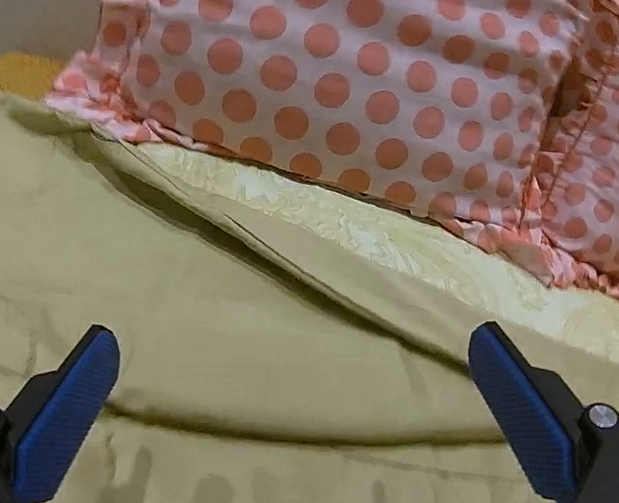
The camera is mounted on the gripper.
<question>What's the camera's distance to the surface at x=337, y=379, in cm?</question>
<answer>20.6 cm</answer>
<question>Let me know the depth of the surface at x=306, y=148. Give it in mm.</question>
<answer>343 mm</answer>
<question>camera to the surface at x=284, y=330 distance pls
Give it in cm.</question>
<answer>22.5 cm</answer>
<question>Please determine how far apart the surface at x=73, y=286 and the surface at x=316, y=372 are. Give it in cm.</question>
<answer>13.2 cm</answer>
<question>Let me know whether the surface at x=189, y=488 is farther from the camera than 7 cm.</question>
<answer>Yep</answer>
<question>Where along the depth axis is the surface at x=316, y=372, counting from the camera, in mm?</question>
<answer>207 mm</answer>
